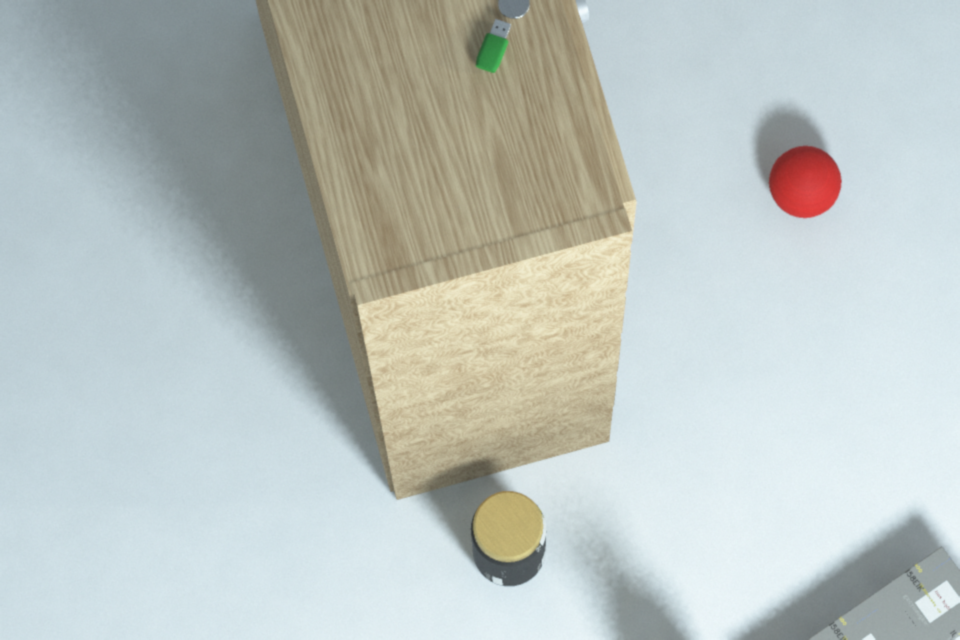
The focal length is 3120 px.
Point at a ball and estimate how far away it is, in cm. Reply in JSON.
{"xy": [805, 181], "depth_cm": 283.1}
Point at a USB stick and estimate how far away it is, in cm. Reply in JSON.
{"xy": [493, 47], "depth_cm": 222.9}
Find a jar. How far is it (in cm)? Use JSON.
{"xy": [508, 538], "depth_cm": 269.0}
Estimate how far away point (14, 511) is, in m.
2.829
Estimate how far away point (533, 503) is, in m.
2.698
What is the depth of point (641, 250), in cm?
288.4
